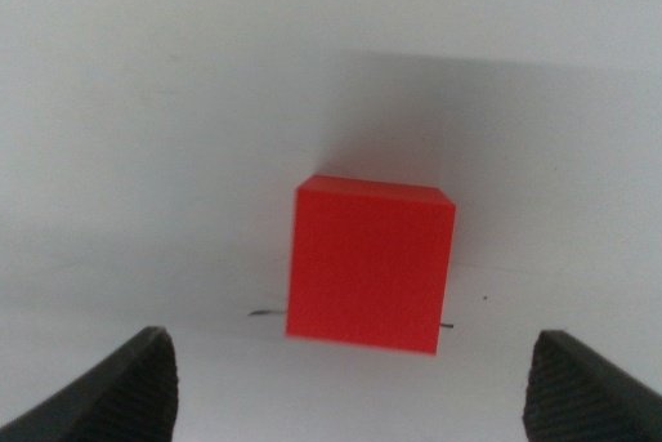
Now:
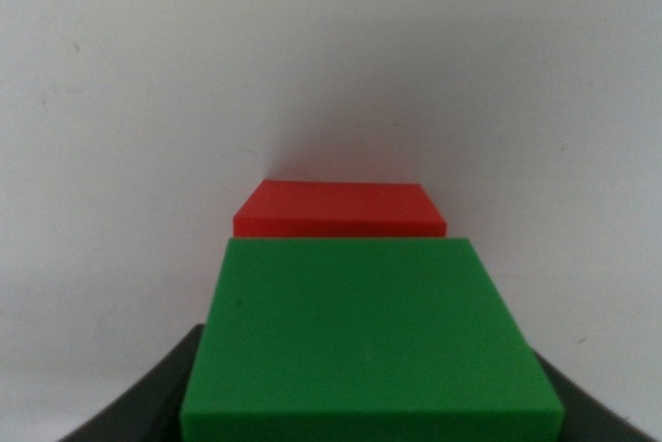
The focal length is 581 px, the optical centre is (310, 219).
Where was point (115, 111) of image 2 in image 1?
[202, 111]
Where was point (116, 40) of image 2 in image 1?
[209, 56]
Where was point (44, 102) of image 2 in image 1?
[148, 100]
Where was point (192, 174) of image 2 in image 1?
[257, 165]
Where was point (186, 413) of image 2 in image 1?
on the gripper
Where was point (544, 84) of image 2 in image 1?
[543, 115]
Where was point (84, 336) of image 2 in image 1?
[157, 289]
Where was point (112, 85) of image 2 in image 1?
[202, 91]
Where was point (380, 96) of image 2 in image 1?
[412, 114]
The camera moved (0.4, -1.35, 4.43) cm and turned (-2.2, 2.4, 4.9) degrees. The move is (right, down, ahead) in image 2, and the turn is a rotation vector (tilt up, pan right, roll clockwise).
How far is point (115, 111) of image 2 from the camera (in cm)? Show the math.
In image 1: (202, 111)
Lens distortion: small
With the camera's turn undone = (202, 111) rotated by (2.2, -2.4, -4.9) degrees = (166, 98)
Parallax in x = 166 − 115 = 51 px
Pixels from centre = 166 − 310 = -144 px
Depth = (focal length × move right − pixels from centre × move ahead) / parallax = (581 × 0.4 − (-144) × 4.43) / 51 = (232.4 − (-637.92)) / 51 = 870.32 / 51 = 17.1 cm
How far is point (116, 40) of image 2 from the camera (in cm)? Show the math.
In image 1: (209, 56)
Lens distortion: small
With the camera's turn undone = (209, 56) rotated by (2.2, -2.4, -4.9) degrees = (168, 41)
Parallax in x = 168 − 116 = 52 px
Pixels from centre = 168 − 310 = -142 px
Depth = (focal length × move right − pixels from centre × move ahead) / parallax = (581 × 0.4 − (-142) × 4.43) / 52 = (232.4 − (-629.06)) / 52 = 861.46 / 52 = 16.6 cm
